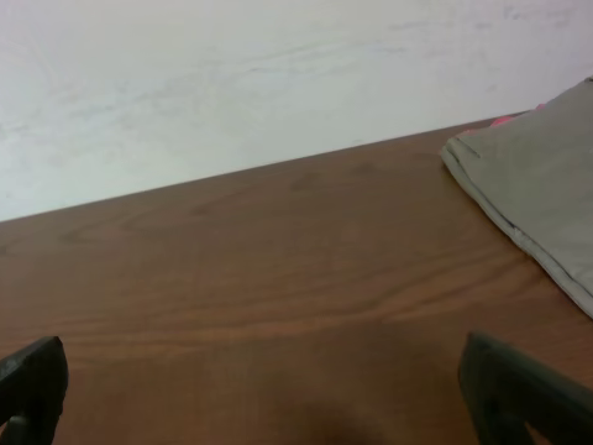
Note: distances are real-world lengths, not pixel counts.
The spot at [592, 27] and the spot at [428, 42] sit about 20.6 centimeters from each other.
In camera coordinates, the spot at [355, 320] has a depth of 32.4 centimeters.
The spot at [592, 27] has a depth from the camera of 54.1 centimeters.
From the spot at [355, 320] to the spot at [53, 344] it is 26.1 centimeters.
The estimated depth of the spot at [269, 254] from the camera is 41.9 centimeters.
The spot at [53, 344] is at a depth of 8.9 centimeters.
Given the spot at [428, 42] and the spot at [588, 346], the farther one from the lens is the spot at [428, 42].
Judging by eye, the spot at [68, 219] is 58.8 centimeters from the camera.
